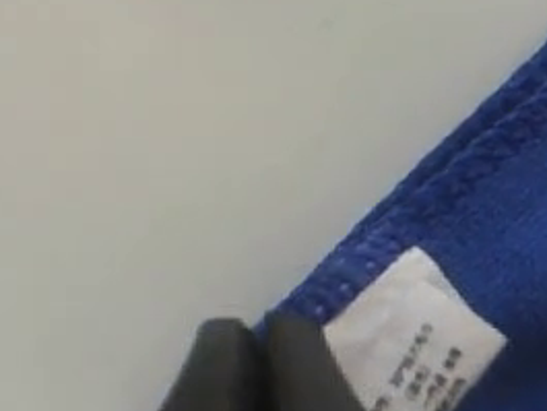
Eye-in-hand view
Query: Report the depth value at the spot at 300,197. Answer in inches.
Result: 6.8 inches
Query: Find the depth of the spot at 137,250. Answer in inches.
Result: 6.8 inches
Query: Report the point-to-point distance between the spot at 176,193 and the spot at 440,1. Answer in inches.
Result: 2.2 inches
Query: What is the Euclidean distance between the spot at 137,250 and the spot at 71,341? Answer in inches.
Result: 0.7 inches
